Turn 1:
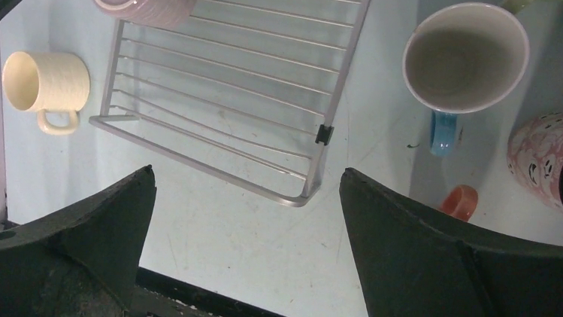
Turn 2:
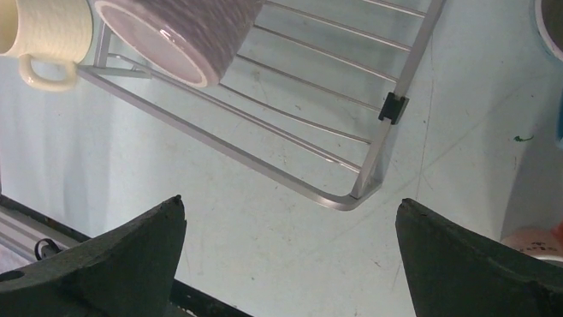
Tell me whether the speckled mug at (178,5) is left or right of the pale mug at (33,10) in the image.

Right

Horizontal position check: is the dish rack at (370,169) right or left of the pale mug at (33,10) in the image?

Right

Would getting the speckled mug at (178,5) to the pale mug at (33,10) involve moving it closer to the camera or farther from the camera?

Farther

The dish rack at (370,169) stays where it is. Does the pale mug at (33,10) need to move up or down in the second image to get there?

Down

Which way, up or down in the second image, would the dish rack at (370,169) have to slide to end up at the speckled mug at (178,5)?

Up

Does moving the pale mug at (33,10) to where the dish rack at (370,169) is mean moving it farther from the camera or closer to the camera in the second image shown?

Closer

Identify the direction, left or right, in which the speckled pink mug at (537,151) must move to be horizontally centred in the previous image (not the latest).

Left

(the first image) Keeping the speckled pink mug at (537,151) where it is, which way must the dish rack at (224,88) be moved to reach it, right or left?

Right

